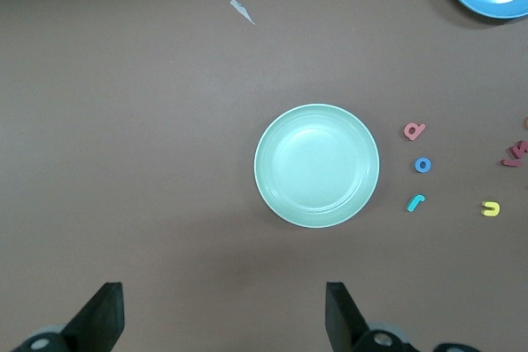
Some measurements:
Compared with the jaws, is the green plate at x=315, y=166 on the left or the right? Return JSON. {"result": "right"}
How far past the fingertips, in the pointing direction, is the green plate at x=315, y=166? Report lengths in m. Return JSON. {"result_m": 0.401}
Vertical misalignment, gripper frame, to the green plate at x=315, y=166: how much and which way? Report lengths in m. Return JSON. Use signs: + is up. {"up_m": 0.017}
